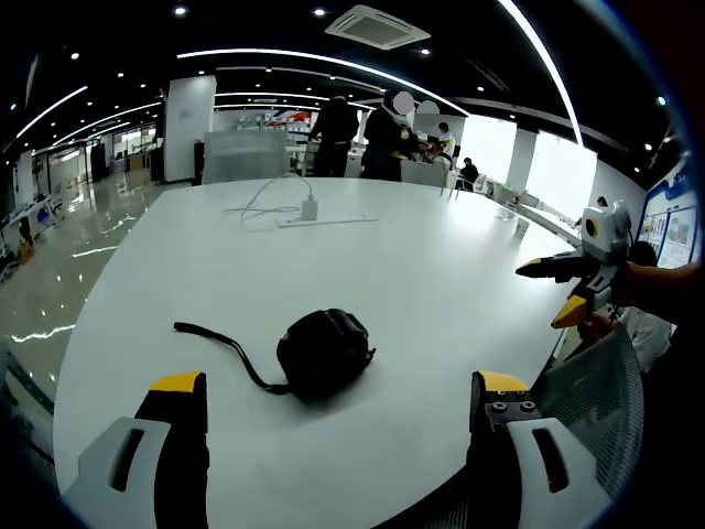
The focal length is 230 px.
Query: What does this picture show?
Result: It shows a wide-angle view from a gripper over a white table holding a black object with a strap, in an open office-like room with people in the background.
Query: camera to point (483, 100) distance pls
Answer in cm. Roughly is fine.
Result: Around 366 cm.
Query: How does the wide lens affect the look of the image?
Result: It curves straight lines and darkens the corners.
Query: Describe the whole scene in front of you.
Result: A large white table fills most of the view, with a small black object with a strap lying on it and a white plug-like item with a cable farther back. Your gripper's grey and black fingers with yellow tips show at the bottom, and another similar gripper is held up at the right. Behind the table, several people stand or sit in a big office-like room with a dark ceiling and bright strip lights.
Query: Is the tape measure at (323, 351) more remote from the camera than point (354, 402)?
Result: No.
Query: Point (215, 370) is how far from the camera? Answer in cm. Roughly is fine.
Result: Around 22 cm.
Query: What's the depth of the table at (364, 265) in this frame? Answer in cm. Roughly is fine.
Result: Around 46 cm.
